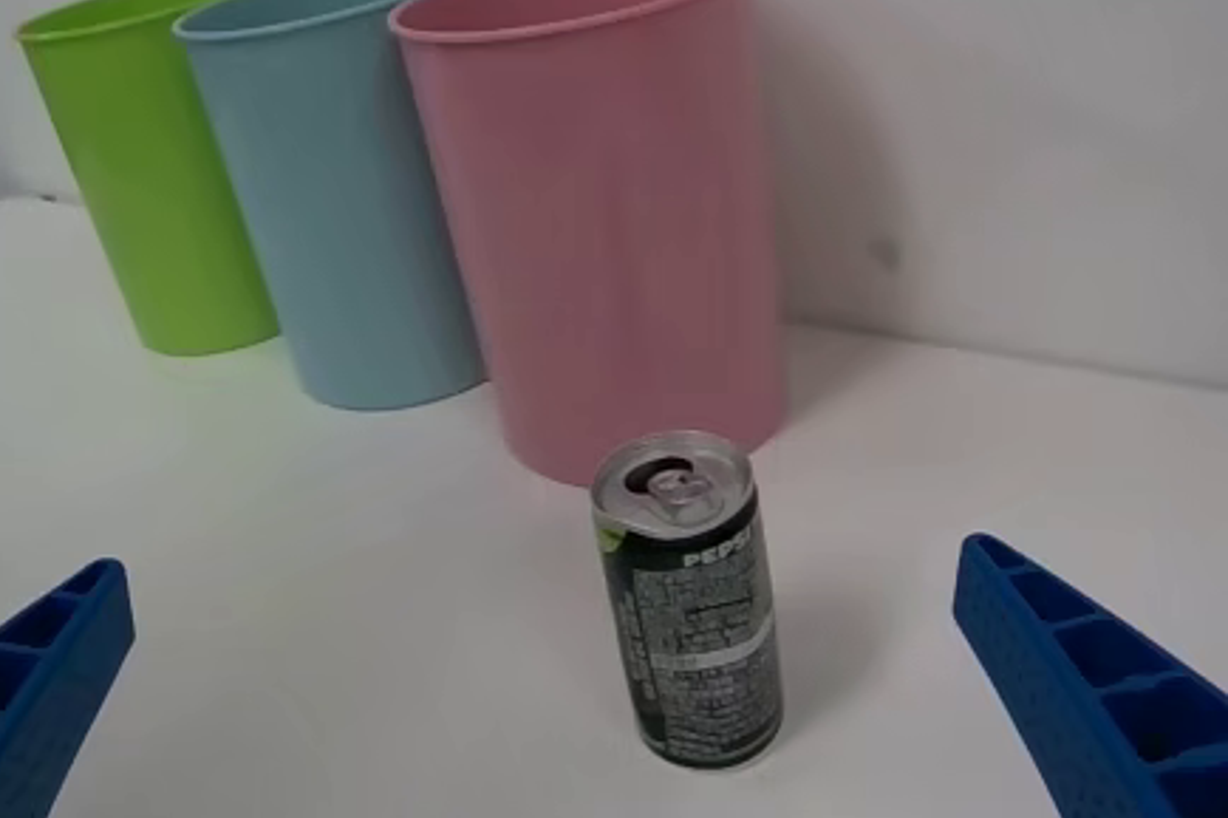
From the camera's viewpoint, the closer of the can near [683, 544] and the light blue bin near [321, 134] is the can.
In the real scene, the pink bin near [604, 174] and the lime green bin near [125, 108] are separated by 35cm, point to point.
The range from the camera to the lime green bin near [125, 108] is 66cm.
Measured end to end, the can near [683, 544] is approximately 11cm.
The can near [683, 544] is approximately 5cm in width.
